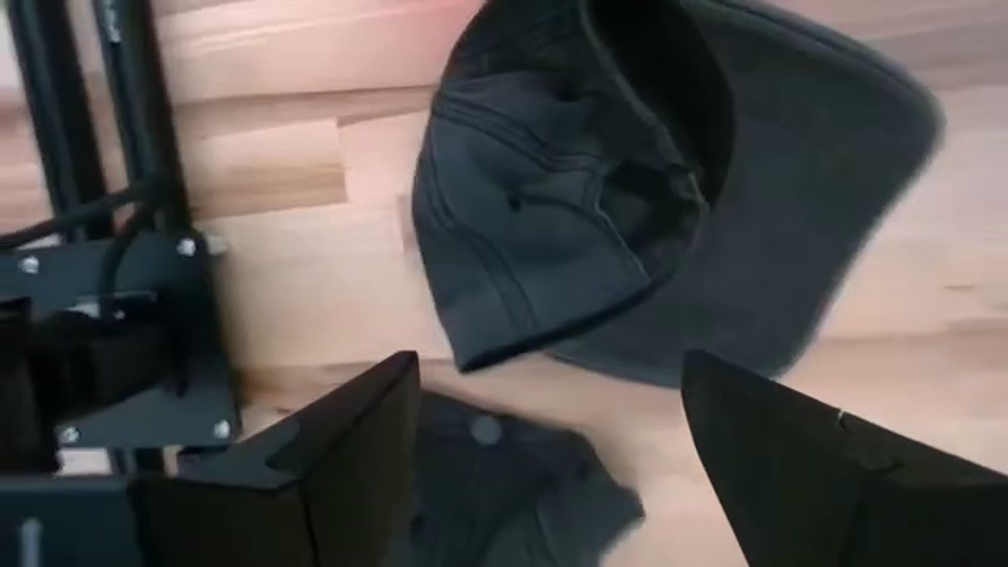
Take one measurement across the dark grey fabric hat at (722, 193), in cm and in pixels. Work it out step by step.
Real size ≈ 21.8 cm
Opposite edges: (418, 170), (887, 207)
Size in the image = √((887 − 418)² + (207 − 170)²) = 470 px
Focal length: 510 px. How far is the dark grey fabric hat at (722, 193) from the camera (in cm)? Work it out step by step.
Depth = focal length × real size / size in the image = 510 × 21.8 / 470 = 23.7 cm
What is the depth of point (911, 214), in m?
0.243
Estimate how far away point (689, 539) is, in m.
0.288
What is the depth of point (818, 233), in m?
0.238
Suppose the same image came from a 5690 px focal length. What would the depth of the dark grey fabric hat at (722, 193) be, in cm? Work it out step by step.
Depth = focal length × real size / size in the image = 5690 × 21.8 / 470 = 263.9 cm
